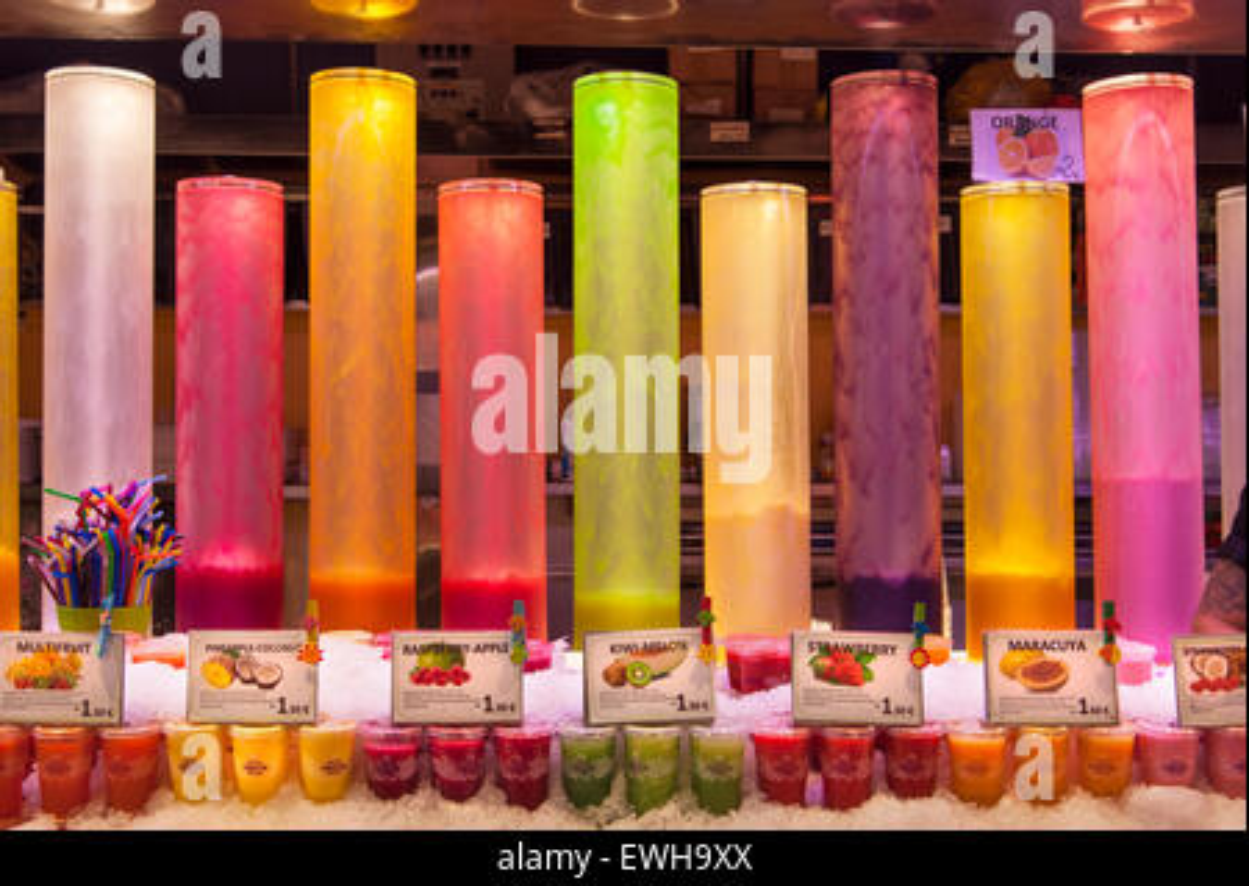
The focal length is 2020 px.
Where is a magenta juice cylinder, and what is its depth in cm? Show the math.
Pixel: (1142, 354)
Edges: (1136, 76), (1164, 659)
Size in the image = √((1164 − 1136)² + (659 − 76)²) = 584 px
Actual size ≈ 72.1 cm
Depth = focal length × actual size ÷ size in the image = 2020 × 72.1 ÷ 584 = 249.4 cm
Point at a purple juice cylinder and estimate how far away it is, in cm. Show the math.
Pixel: (886, 348)
Edges: (886, 70), (886, 626)
Size in the image = 626 − 70 = 556 px
Actual size ≈ 69.0 cm
Depth = focal length × actual size ÷ size in the image = 2020 × 69.0 ÷ 556 = 250.7 cm
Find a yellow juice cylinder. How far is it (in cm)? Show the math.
Pixel: (364, 348)
Edges: (364, 70), (364, 626)
Size in the image = 626 − 70 = 556 px
Actual size ≈ 71.4 cm
Depth = focal length × actual size ÷ size in the image = 2020 × 71.4 ÷ 556 = 259.4 cm
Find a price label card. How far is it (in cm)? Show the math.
Pixel: (1050, 679)
Edges: (986, 670), (1117, 687)
Size in the image = √((1117 − 986)² + (687 − 670)²) = 132 px
Actual size ≈ 15.2 cm
Depth = focal length × actual size ÷ size in the image = 2020 × 15.2 ÷ 132 = 232.6 cm
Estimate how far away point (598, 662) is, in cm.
233.0
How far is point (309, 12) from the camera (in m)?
2.596
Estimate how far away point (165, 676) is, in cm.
248.3
